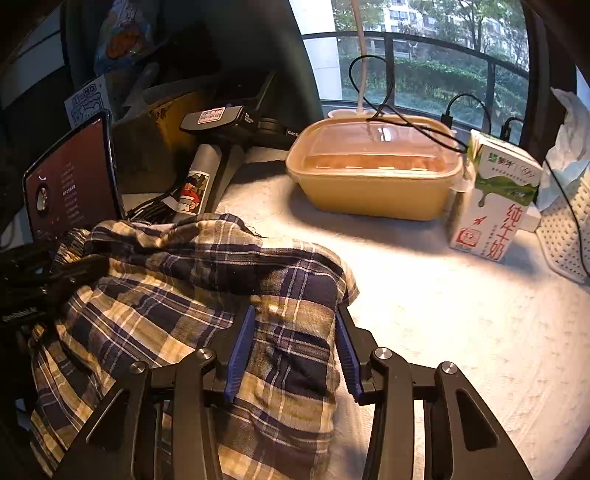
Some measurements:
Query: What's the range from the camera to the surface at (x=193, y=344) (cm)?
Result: 11.0 cm
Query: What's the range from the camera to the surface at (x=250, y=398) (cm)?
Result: 9.2 cm
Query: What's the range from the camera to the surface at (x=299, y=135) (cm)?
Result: 23.4 cm
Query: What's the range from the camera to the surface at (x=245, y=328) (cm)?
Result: 9.5 cm
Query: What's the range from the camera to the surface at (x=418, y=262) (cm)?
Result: 17.3 cm
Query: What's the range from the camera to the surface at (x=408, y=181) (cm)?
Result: 15.5 cm
